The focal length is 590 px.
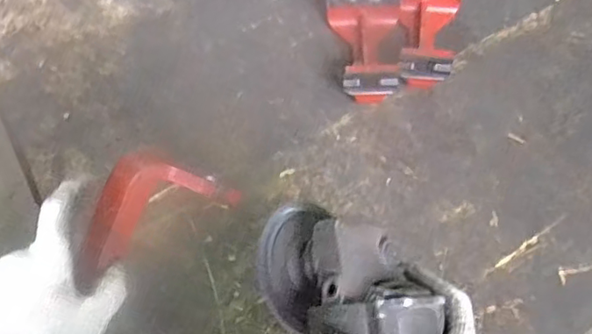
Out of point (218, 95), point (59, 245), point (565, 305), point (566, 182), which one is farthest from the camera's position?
point (218, 95)

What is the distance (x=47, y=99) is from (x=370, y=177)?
481 millimetres

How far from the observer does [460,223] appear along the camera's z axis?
736 mm

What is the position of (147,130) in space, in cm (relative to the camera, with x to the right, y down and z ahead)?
(-20.9, -5.2, 82.6)

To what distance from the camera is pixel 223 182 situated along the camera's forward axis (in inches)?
30.68

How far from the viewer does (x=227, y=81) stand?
0.858 m

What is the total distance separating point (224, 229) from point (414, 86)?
333 mm

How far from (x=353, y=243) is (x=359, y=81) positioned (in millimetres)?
212

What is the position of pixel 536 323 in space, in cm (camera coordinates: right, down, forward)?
(27.4, 17.9, 67.6)

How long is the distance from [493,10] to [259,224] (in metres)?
0.492

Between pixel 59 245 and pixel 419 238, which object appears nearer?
pixel 59 245

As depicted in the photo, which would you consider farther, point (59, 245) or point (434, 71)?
point (434, 71)

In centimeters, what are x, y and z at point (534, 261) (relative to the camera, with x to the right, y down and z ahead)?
(28.7, 11.4, 71.0)

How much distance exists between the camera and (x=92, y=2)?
0.947 metres

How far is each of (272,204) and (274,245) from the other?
0.185 ft

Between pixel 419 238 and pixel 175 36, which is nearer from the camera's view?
pixel 419 238

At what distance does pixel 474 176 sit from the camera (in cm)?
76.8

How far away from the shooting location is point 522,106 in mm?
819

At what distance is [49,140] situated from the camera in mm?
826

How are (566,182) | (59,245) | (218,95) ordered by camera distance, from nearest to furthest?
(59,245)
(566,182)
(218,95)

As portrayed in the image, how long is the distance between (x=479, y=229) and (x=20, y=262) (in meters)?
0.539

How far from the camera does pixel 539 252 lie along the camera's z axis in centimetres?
71.5

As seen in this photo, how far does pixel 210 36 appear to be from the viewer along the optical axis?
0.902m
